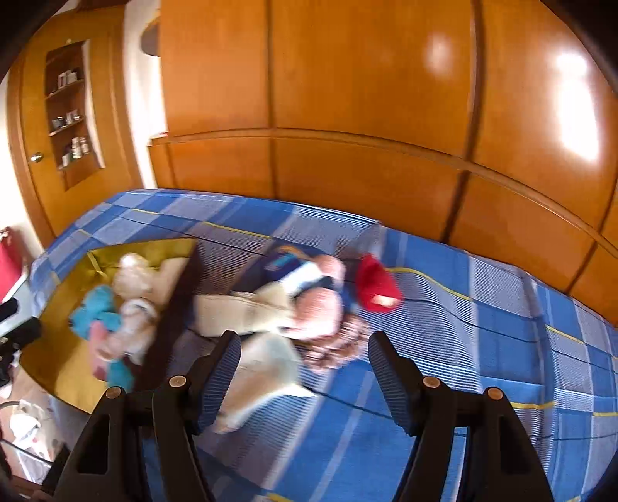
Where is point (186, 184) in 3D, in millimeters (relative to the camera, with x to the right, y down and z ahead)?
(-360, -262, 632)

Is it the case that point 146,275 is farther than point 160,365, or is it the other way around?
point 146,275

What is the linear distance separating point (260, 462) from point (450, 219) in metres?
0.47

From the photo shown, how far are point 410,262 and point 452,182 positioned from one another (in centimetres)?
17.7

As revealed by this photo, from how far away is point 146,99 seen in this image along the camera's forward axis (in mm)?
1023

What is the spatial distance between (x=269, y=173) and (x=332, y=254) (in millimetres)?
260

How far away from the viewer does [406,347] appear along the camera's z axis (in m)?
0.24

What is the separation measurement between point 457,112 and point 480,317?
0.32 m

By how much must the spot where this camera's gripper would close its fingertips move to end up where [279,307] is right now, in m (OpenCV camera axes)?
(-0.025, 0.000, 0.100)

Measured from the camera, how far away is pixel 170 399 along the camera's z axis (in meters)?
0.06

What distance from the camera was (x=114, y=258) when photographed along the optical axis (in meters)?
0.34

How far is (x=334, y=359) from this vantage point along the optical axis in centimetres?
21.4

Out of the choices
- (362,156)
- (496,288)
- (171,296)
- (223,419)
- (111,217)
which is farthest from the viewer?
(111,217)

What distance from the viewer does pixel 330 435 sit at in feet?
0.57

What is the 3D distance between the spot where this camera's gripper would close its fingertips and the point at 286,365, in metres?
0.09

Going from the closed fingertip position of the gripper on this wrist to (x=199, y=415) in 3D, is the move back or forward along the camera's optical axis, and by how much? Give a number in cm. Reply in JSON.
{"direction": "back", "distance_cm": 7.1}

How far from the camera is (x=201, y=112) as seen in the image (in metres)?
0.45

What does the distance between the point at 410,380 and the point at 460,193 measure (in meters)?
0.41

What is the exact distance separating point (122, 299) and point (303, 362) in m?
0.23

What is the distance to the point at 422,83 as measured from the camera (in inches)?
10.10

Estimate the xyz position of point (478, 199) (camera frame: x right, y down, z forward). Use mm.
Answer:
(316, -127, 330)

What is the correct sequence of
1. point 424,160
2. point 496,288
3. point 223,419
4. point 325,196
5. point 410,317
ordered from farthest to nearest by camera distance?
point 325,196
point 424,160
point 496,288
point 410,317
point 223,419

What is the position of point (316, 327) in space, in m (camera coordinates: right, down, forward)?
(0.013, 0.056, 0.226)

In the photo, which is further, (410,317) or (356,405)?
(410,317)

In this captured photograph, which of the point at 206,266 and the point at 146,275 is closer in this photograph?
the point at 146,275

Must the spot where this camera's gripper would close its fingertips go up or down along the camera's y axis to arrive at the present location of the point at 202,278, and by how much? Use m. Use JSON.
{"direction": "up", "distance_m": 0.024}

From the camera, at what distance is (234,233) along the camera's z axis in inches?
16.20
